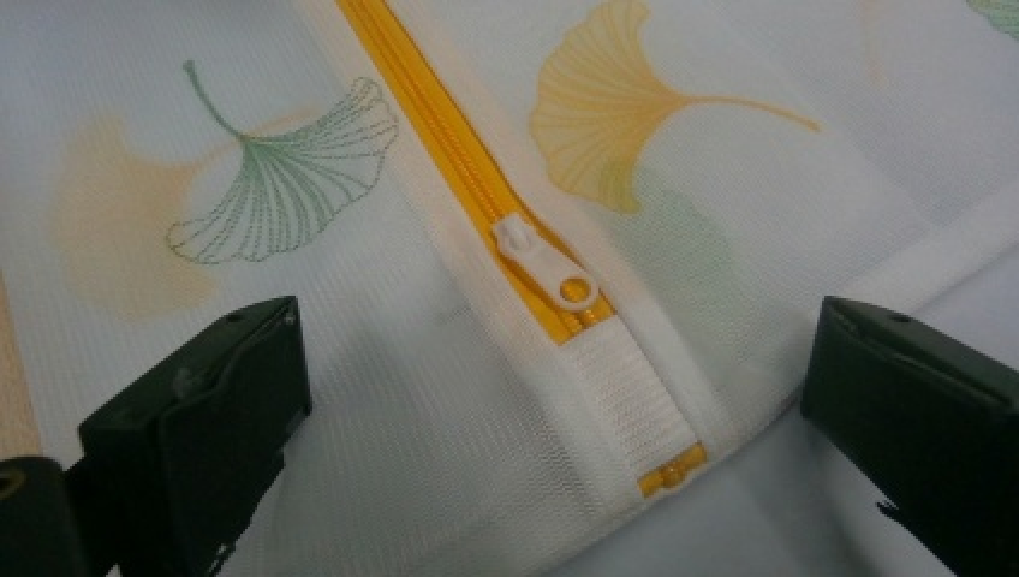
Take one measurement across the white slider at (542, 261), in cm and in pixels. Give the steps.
True size ≈ 2.7 cm
Opposite edges: (500, 221), (590, 307)
Size in the image = sqrt((590 - 500)^2 + (307 - 221)^2) = 124 px
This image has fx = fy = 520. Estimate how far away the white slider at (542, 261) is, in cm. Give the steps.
Depth = focal length * true size / size in the image = 520 * 2.7 / 124 = 11.3 cm
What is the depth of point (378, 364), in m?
0.106
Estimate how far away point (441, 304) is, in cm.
11.0
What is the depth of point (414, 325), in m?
0.109
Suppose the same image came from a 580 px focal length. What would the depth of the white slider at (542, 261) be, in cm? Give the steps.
Depth = focal length * true size / size in the image = 580 * 2.7 / 124 = 12.6 cm
